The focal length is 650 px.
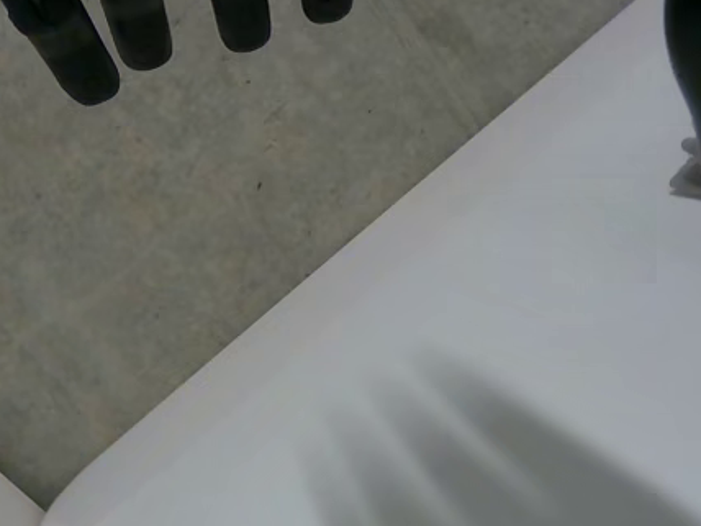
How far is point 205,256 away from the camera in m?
0.615

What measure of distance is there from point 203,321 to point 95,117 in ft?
0.699

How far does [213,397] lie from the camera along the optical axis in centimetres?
52.3

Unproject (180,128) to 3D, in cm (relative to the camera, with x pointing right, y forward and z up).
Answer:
(-15.6, 59.1, 12.4)

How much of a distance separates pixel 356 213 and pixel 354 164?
0.049 m

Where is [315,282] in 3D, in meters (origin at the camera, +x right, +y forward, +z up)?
(-0.033, 0.607, -0.019)

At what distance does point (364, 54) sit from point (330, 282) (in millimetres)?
226

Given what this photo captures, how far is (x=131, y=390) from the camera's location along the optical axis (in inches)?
24.29

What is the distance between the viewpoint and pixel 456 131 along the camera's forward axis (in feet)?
2.152

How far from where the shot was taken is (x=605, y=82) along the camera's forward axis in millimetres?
511

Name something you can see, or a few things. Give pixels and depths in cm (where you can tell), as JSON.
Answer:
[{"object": "white table", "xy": [556, 358]}, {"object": "grey wall", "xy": [66, 241], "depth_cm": 58.2}]

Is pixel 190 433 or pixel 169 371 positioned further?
pixel 169 371

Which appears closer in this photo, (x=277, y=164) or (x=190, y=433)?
(x=190, y=433)

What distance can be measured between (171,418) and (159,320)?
0.102m

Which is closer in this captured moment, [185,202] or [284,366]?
[284,366]

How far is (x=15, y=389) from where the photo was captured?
0.592m

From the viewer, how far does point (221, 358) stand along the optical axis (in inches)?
23.96

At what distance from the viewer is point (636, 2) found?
2.190 ft
